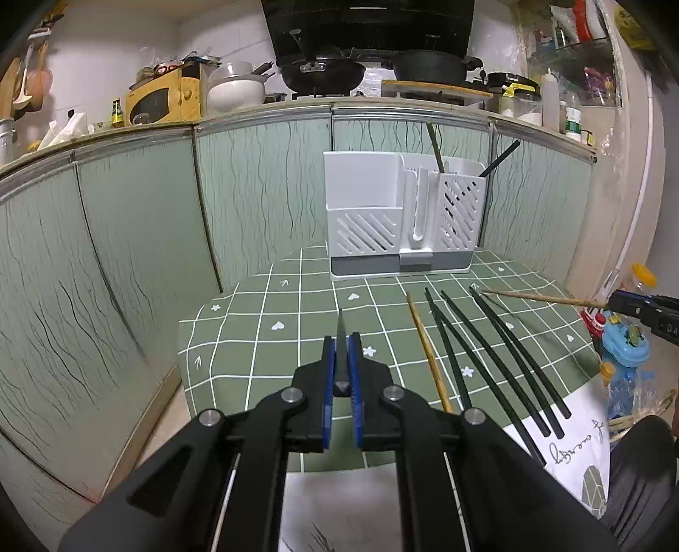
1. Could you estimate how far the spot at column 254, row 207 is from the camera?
29.9 inches
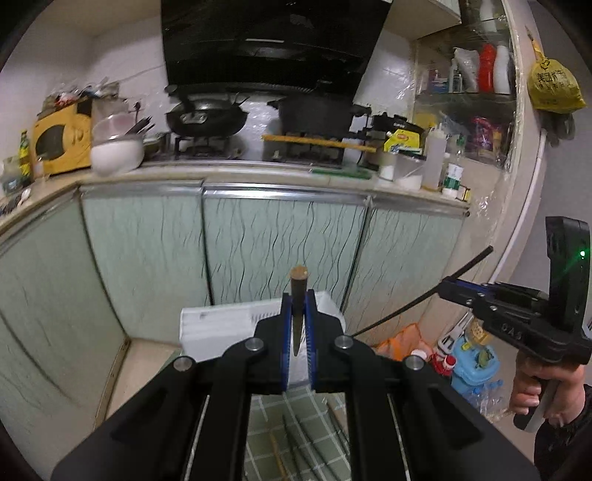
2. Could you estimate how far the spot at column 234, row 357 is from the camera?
2.7 inches
